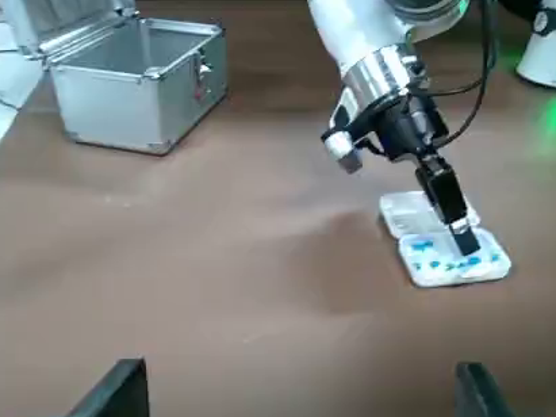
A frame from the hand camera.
Q: Give the along-axis distance from the fingertip plane to the box at (445, 252).
A. 0.41 metres
B. 0.23 metres
C. 0.72 metres
A: A
Q: how much do we shift the wrist sideways to center the fingers on the box at (445, 252)
A. 0.12 metres left
B. 0.12 metres right
A: B
